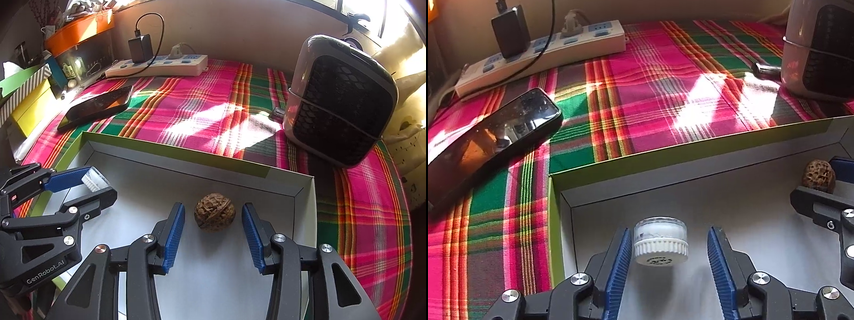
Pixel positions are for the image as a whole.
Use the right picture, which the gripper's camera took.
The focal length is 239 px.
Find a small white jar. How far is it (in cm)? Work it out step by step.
Location: (661, 241)
Edges: (632, 241), (686, 241)
Span in the image = 686 - 632 = 54 px
Physical span ≈ 2.6 cm
Depth = focal length · physical span / span in the image = 239 · 2.6 / 54 = 11.5 cm
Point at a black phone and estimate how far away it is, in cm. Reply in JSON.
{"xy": [490, 141], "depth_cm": 16.8}
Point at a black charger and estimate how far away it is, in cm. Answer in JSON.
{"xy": [510, 31], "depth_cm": 21.8}
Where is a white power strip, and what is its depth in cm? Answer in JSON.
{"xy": [544, 58], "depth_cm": 24.7}
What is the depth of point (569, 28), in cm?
26.0
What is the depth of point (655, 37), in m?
0.31
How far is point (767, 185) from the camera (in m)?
0.16
